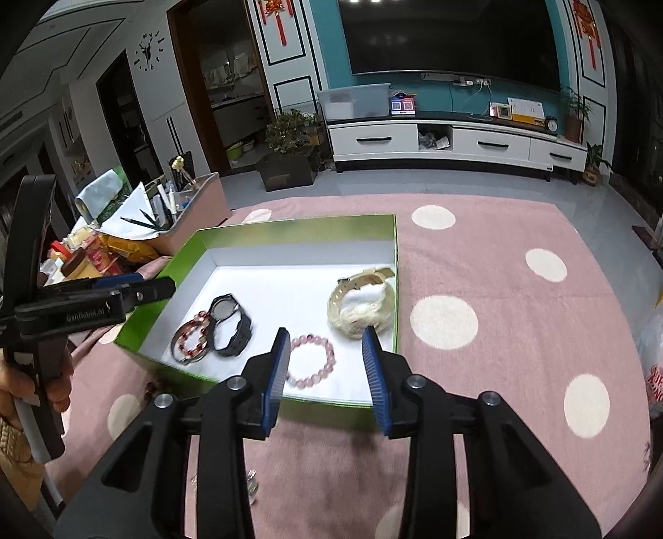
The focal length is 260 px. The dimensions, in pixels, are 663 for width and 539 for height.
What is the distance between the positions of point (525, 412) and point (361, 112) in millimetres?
1752

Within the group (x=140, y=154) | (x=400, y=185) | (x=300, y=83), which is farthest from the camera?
(x=140, y=154)

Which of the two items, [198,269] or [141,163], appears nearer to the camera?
[198,269]

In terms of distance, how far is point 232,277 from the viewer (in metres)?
0.352

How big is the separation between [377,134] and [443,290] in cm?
154.4

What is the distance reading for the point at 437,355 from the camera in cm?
21.0

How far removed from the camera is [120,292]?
0.121m

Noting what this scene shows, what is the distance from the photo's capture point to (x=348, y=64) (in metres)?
1.435

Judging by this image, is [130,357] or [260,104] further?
[260,104]

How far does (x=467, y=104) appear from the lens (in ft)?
4.556

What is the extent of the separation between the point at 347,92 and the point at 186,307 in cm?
162.9

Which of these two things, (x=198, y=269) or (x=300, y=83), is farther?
(x=300, y=83)

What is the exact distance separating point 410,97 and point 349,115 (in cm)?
44.7

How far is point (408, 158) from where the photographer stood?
5.092 ft

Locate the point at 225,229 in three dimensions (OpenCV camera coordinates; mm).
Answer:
(-139, -54, 324)

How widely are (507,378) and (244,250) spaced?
349 mm

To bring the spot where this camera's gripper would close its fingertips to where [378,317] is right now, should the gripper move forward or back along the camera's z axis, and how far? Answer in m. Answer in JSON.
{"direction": "forward", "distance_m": 0.095}

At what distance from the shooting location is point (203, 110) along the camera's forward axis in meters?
2.023

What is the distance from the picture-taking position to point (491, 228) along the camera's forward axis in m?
0.329

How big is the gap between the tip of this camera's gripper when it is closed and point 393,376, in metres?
0.050

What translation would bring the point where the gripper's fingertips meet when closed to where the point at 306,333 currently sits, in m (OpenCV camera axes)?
(-0.023, 0.030, 0.127)

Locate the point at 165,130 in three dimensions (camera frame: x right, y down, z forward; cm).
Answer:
(-181.3, -154.4, 210.1)

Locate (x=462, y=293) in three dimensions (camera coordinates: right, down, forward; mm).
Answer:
(150, 27, 256)

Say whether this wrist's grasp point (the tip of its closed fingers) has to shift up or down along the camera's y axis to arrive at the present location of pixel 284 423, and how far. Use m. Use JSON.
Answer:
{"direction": "down", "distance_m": 0.096}

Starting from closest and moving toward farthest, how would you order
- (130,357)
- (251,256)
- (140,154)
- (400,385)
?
(400,385), (130,357), (251,256), (140,154)

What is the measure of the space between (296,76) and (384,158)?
974 millimetres

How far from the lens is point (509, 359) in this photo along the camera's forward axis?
0.604 ft
